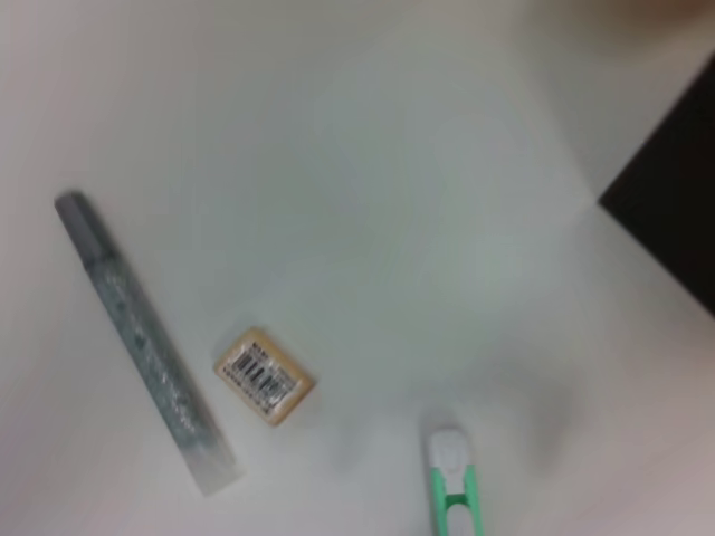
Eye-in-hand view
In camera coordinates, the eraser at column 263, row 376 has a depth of 25.0 cm.
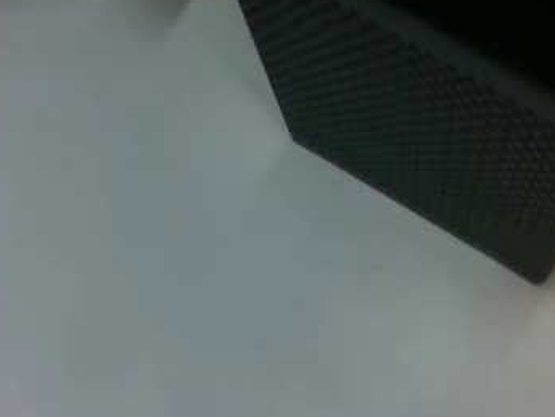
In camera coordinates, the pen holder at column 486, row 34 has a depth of 24.3 cm.
